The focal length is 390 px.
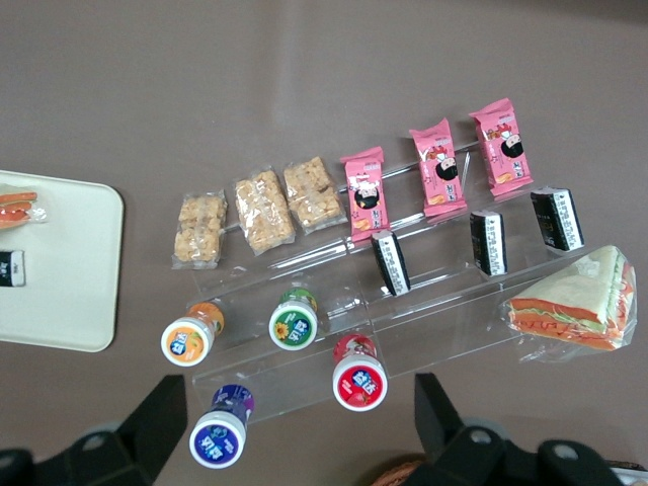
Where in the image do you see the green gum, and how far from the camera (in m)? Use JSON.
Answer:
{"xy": [293, 322], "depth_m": 0.449}

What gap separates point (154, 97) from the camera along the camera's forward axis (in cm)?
57.8

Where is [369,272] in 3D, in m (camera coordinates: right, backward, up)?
(0.063, -0.607, -0.045)

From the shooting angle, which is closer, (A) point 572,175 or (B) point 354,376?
(B) point 354,376

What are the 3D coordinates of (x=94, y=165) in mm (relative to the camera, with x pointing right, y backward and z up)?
(-356, -589, 119)

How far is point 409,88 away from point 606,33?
299 mm

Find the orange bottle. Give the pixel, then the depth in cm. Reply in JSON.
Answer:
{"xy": [189, 334], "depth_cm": 44.4}

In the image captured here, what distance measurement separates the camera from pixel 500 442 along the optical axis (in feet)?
0.306

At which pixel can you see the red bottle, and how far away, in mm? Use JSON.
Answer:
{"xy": [356, 378], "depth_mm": 387}

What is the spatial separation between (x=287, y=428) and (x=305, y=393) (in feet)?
0.232

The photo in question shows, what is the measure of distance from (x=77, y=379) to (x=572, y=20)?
37.12 inches

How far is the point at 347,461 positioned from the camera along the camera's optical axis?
645mm

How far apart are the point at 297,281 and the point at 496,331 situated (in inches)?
12.79

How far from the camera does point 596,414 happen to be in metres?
0.636

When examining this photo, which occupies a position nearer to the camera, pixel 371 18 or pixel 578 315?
pixel 578 315

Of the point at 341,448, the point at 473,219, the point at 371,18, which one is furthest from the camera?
the point at 341,448

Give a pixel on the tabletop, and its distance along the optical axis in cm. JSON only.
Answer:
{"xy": [303, 91], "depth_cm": 57.8}

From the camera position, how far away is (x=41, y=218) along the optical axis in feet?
1.949

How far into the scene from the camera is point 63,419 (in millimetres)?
635

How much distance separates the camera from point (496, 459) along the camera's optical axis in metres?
0.087

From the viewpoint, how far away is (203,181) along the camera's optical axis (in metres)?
0.592
